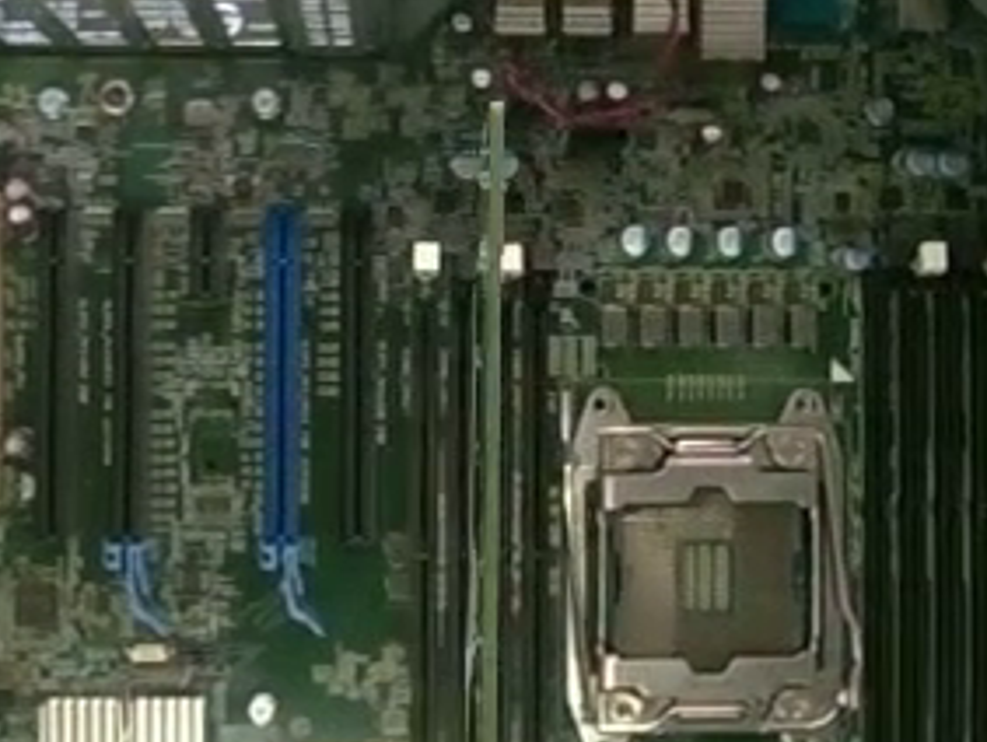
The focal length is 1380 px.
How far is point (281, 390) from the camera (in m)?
0.371
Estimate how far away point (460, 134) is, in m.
0.381
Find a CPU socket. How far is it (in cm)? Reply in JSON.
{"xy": [712, 610], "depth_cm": 37.6}
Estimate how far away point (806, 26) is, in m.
0.379
